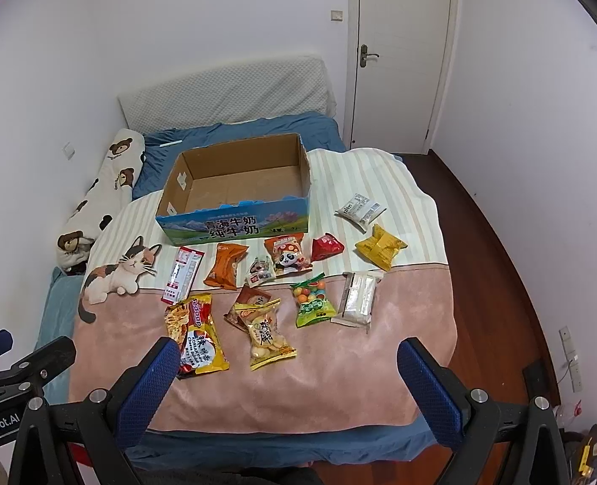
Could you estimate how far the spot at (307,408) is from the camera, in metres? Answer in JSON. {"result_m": 0.373}
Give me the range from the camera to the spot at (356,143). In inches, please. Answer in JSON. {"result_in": 86.2}
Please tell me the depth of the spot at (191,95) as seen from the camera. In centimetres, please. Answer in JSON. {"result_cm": 159.3}
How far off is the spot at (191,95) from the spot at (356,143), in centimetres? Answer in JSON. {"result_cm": 143.9}
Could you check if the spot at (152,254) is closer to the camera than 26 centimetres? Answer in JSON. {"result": false}
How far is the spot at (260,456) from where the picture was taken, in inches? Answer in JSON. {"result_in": 18.7}
